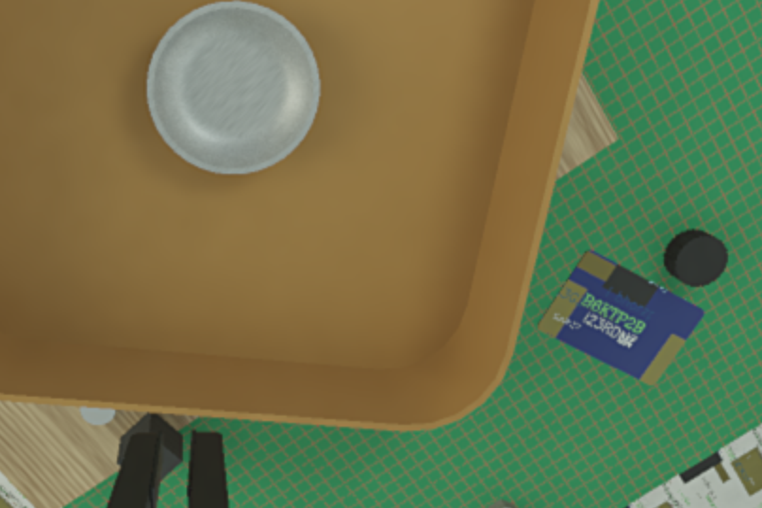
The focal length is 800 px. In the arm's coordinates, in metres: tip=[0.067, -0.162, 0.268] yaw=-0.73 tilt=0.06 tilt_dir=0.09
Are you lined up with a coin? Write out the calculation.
Coin: pixel (97, 416)
Where the gripper would land: (188, 142)
Offset right in the picture ≈ -0.055 m
Offset up in the picture ≈ -0.158 m
Picture right, in the arm's axes = (cos(yaw), sin(yaw)) = (cos(-0.73), sin(-0.73)) = (0.745, -0.667)
Picture up, in the arm's axes = (-sin(yaw), cos(yaw)) = (0.667, 0.745)
Move = offset right * picture right + offset up * picture up = -0.055 * (0.745, -0.667) + (-0.158) * (0.667, 0.745) = (-0.146, -0.081) m
Target = tip + move = (0.067, -0.162) + (-0.146, -0.081) = (-0.079, -0.243) m
Distance to move = sqrt((-0.146)^2 + (-0.081)^2) = 0.167 m
Lined up (within 0.02 m)? 0.167 >= 0.02, so no
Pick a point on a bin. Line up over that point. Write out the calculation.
Bin: pixel (293, 248)
Where the gripper would land: (188, 142)
Offset right in the picture ≈ 0.054 m
Offset up in the picture ≈ -0.060 m
Picture right, in the arm's axes = (cos(yaw), sin(yaw)) = (cos(-0.73), sin(-0.73)) = (0.745, -0.667)
Picture up, in the arm's axes = (-sin(yaw), cos(yaw)) = (0.667, 0.745)
Move = offset right * picture right + offset up * picture up = 0.054 * (0.745, -0.667) + (-0.060) * (0.667, 0.745) = (0.000, -0.081) m
Target = tip + move = (0.067, -0.162) + (0.000, -0.081) = (0.067, -0.243) m
Distance to move = sqrt(0.000^2 + (-0.081)^2) = 0.081 m
Lined up already (within 0.02 m)? 0.081 >= 0.02, so no
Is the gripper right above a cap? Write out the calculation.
Cap: pixel (695, 257)
Where the gripper would land: (188, 142)
Offset right in the picture ≈ 0.275 m
Offset up in the picture ≈ -0.068 m
Picture right, in the arm's axes = (cos(yaw), sin(yaw)) = (cos(-0.73), sin(-0.73)) = (0.745, -0.667)
Picture up, in the arm's axes = (-sin(yaw), cos(yaw)) = (0.667, 0.745)
Move = offset right * picture right + offset up * picture up = 0.275 * (0.745, -0.667) + (-0.068) * (0.667, 0.745) = (0.160, -0.234) m
Target = tip + move = (0.067, -0.162) + (0.160, -0.234) = (0.227, -0.396) m
Distance to move = sqrt(0.160^2 + (-0.234)^2) = 0.283 m
Lined up (within 0.02 m)? 0.283 >= 0.02, so no
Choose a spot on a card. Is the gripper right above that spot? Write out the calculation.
Card: pixel (619, 318)
Where the gripper would land: (188, 142)
Offset right in the picture ≈ 0.243 m
Offset up in the picture ≈ -0.108 m
Picture right, in the arm's axes = (cos(yaw), sin(yaw)) = (cos(-0.73), sin(-0.73)) = (0.745, -0.667)
Picture up, in the arm's axes = (-sin(yaw), cos(yaw)) = (0.667, 0.745)
Move = offset right * picture right + offset up * picture up = 0.243 * (0.745, -0.667) + (-0.108) * (0.667, 0.745) = (0.109, -0.243) m
Target = tip + move = (0.067, -0.162) + (0.109, -0.243) = (0.176, -0.405) m
Distance to move = sqrt(0.109^2 + (-0.243)^2) = 0.266 m
Lined up (within 0.02 m)? 0.266 >= 0.02, so no
